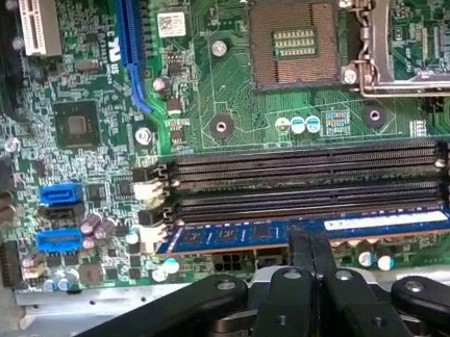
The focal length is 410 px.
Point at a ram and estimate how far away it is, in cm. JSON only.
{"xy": [382, 222], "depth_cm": 18.3}
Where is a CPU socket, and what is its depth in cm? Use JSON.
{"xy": [294, 44], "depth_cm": 19.8}
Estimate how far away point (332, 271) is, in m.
0.120
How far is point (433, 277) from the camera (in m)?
0.217
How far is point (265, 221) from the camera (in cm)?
19.9
